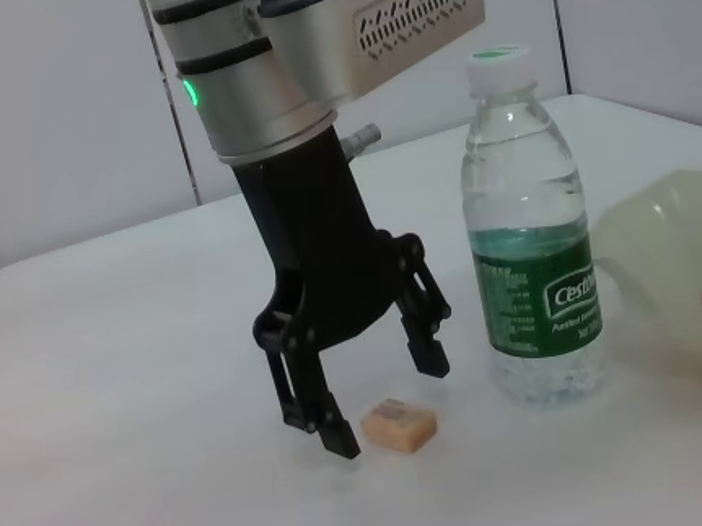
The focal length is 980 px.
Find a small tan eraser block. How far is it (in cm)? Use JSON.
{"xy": [401, 427], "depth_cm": 47.8}
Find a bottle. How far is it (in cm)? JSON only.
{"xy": [522, 183], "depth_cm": 46.7}
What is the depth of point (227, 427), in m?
0.535
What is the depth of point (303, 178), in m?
0.420
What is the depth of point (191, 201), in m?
0.935
